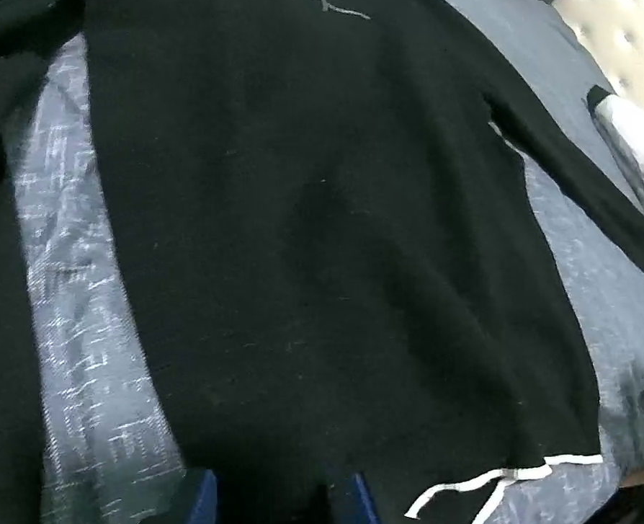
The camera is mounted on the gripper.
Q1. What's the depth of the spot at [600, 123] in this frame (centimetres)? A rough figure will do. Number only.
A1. 70

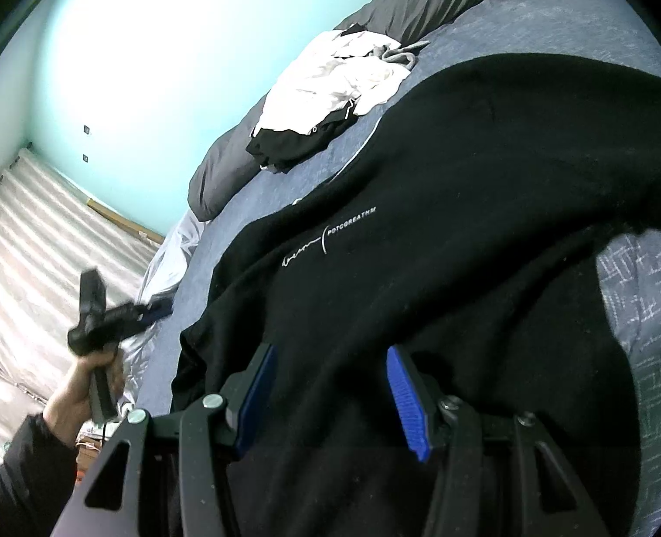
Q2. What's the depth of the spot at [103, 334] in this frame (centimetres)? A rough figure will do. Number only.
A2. 26

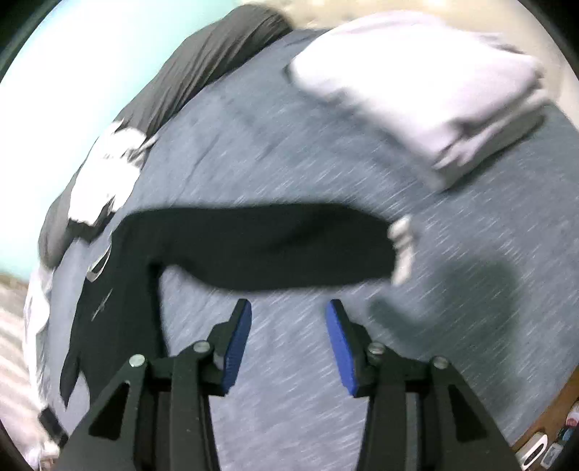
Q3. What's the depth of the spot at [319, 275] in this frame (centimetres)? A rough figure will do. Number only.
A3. 20

